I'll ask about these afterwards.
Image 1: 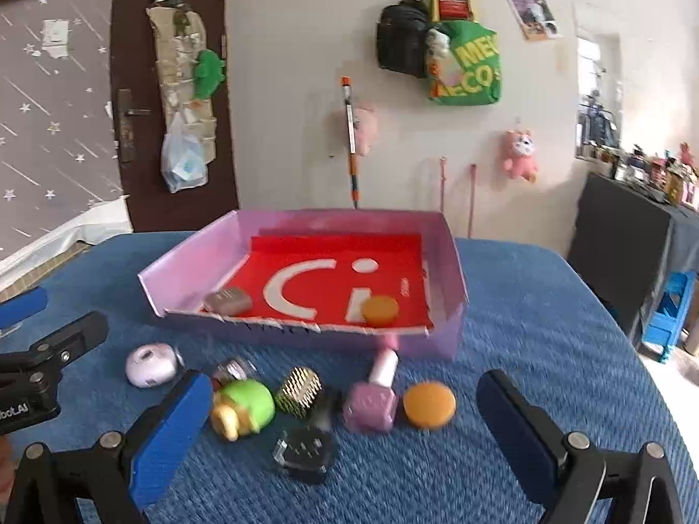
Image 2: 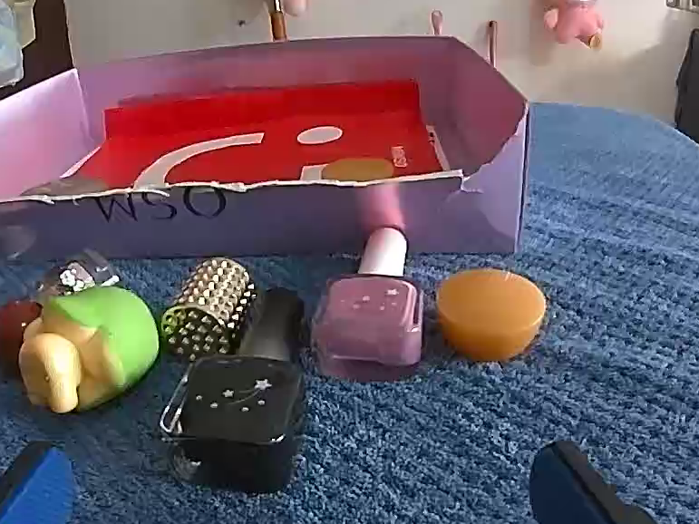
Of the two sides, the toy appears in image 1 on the left.
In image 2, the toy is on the left.
